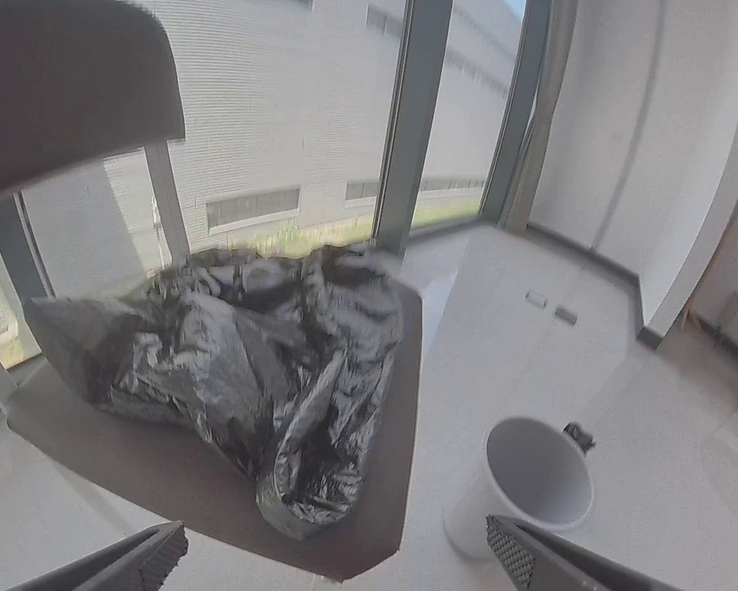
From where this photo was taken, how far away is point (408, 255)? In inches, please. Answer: 69.1 inches
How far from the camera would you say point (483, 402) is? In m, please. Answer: 0.902 metres
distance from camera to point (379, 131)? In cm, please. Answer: 145.2 centimetres
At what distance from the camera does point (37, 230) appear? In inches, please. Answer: 21.2 inches
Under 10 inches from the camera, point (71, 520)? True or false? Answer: False
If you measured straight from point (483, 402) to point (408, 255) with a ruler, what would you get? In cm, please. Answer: 100.2 centimetres
